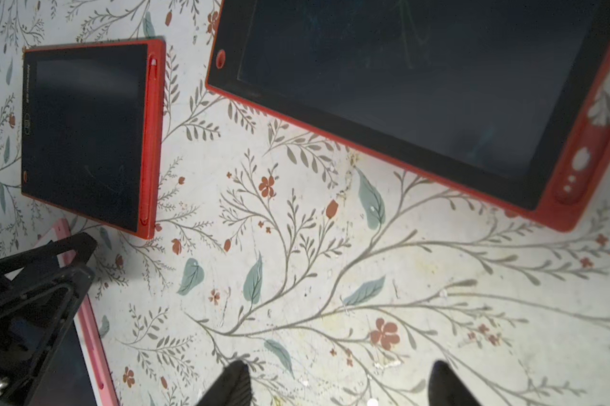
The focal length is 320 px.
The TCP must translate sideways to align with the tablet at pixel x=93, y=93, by 214 millimeters left.
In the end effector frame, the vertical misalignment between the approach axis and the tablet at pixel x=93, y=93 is 39 millimeters up.
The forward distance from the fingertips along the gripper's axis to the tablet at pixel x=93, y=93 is 217 millimeters.
